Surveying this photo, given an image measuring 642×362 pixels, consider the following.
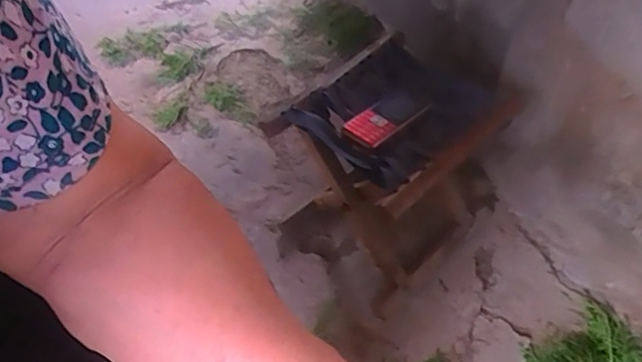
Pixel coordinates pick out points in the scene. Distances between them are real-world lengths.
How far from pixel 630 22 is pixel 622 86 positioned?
0.082 m

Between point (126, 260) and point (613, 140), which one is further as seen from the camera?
point (613, 140)

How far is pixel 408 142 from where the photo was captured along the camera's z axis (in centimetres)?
69.4

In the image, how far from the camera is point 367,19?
1.283 metres

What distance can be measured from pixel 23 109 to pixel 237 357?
13.6cm

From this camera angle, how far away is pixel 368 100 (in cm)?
73.3

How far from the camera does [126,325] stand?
25.0 cm

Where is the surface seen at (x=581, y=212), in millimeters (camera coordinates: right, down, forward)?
(382, 46, 816)

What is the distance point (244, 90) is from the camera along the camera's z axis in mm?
1136

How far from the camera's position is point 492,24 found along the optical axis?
92.6 cm

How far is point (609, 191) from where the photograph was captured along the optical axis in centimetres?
77.0

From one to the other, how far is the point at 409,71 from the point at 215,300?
59.0 cm

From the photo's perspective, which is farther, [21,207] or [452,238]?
[452,238]

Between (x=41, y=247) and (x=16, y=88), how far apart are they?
82 mm

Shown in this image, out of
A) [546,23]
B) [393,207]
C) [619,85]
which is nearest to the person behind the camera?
[393,207]

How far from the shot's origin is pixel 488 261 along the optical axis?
0.847 m

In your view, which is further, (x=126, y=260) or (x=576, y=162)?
(x=576, y=162)

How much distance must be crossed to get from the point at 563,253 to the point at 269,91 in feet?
2.040

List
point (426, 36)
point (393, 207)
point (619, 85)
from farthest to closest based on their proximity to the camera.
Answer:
point (426, 36)
point (619, 85)
point (393, 207)

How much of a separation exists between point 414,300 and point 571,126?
0.344 meters

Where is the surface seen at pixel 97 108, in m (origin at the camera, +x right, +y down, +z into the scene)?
(-0.104, -0.033, 0.259)

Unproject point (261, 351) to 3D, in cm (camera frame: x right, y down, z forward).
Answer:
(-2.5, 7.2, 23.5)

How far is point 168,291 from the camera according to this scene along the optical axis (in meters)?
0.246
